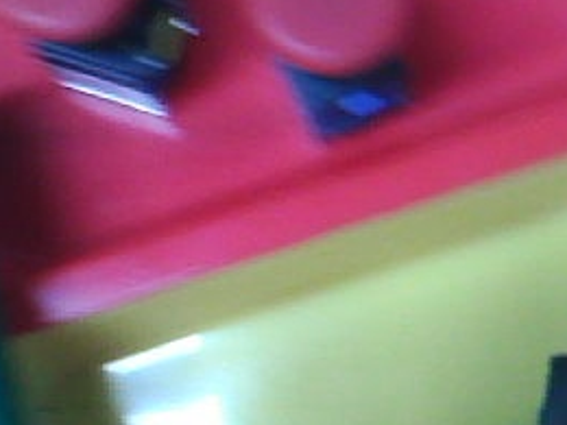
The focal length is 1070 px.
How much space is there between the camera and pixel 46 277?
11.31 inches

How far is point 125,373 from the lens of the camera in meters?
0.312

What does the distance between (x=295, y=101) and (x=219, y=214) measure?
0.038 metres

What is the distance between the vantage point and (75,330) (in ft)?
0.960

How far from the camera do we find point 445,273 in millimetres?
313

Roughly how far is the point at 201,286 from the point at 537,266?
0.097 m

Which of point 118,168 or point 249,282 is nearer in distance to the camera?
point 249,282

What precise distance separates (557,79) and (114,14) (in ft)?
0.448

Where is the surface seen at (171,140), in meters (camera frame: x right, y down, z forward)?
(-0.034, -0.022, 0.320)

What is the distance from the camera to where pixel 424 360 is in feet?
1.018

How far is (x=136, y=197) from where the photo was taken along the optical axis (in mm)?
318

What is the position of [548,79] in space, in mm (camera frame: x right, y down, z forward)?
(77, -39, 316)

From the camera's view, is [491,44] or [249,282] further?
[491,44]

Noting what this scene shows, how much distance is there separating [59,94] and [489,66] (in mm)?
129

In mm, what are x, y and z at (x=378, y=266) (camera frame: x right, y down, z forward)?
(27, 16, 312)

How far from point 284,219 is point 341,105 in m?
0.034

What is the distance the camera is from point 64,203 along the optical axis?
31.8 centimetres

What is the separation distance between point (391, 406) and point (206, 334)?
5.6cm

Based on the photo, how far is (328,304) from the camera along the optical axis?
12.32 inches

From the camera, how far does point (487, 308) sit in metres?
0.312
